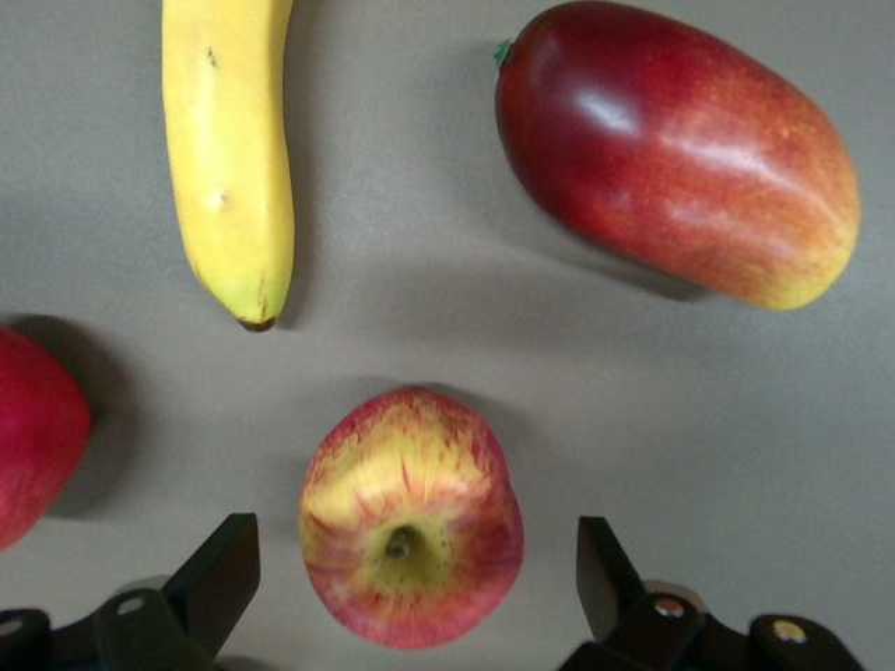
In the left-right direction, how far is the mango-like fruit at pixel 681,148 from the fingers (mm)? Positive means right.
=> 71
In the left-right direction, how far is the banana at pixel 227,147 from the fingers (mm)? Use signs: + is right.
=> -56
In the left-right direction, how far is the plain red fruit at pixel 35,432 from the fingers (mm)? Use signs: + is right.
=> -117
Where do I need to move, side to side and up and down, to be pointing at the apple at pixel 413,516 (mm)? Count right and down as positive.
=> (0, -16)
